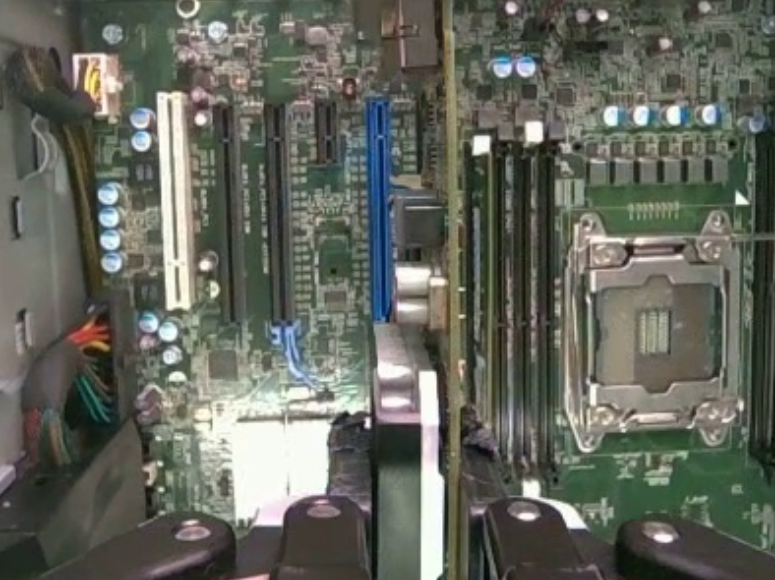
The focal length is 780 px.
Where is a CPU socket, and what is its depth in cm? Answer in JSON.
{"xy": [652, 341], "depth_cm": 32.9}
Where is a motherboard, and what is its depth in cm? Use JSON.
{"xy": [655, 140], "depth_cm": 32.3}
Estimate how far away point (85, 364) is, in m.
0.278
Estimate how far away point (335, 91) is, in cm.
31.7
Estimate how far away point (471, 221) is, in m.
0.321
